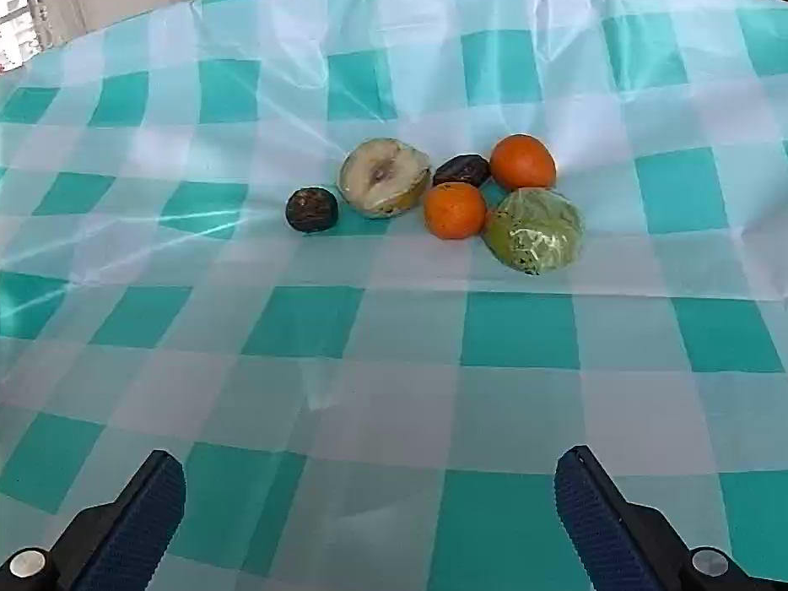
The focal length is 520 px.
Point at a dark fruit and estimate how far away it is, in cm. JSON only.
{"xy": [310, 209], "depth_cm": 34.6}
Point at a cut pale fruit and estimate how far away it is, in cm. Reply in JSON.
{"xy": [385, 176], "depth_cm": 34.5}
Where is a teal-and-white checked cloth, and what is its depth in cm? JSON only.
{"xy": [53, 279], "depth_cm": 33.4}
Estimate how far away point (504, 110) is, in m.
0.346
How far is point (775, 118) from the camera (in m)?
0.260
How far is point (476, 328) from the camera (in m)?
0.259
